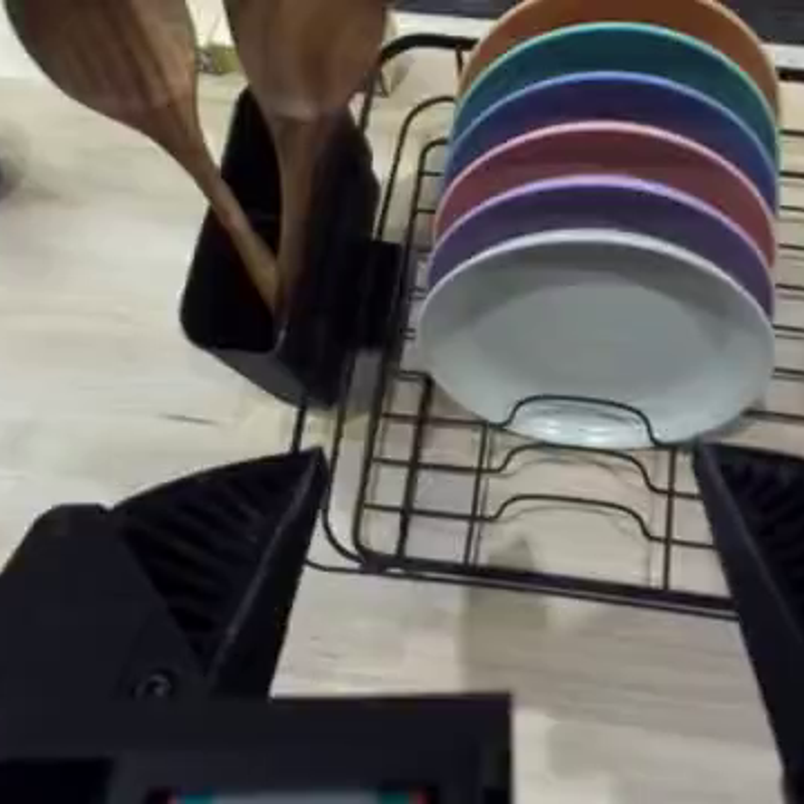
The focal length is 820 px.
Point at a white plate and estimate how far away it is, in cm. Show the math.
Position in the image: (586, 313)
Endpoints: (420, 339), (771, 339)
Apparent span = 771 - 420 = 351 px
True span: about 17.1 cm
Depth = focal length * true span / apparent span = 820 * 17.1 / 351 = 39.9 cm
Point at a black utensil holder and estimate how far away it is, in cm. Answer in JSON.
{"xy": [293, 353], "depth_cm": 39.2}
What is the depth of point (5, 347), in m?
0.521
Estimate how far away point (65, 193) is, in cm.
55.6
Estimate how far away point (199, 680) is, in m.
0.113
